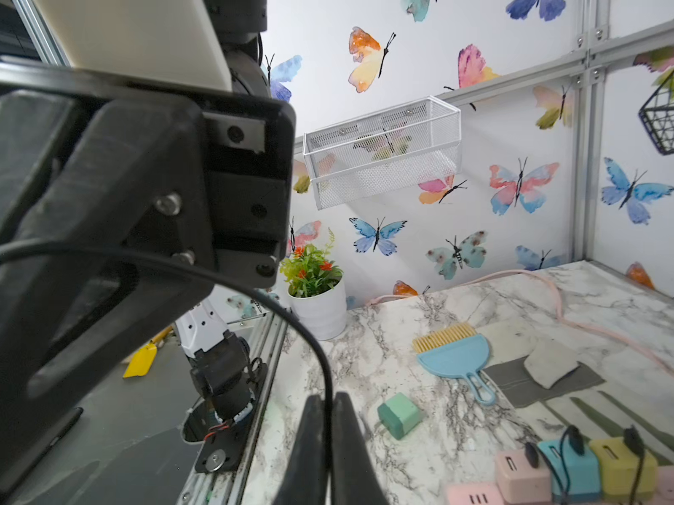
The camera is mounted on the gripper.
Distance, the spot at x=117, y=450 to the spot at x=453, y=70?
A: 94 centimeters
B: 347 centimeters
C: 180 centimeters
A
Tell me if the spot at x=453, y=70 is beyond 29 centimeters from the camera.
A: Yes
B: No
A
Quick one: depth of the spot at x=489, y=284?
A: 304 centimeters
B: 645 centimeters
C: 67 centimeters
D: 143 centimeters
C
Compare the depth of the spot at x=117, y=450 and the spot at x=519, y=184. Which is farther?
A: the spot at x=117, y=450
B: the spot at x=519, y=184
B
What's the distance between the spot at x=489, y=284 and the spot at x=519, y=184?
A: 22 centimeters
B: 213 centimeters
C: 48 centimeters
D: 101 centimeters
A
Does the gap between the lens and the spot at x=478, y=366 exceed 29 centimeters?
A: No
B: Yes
B
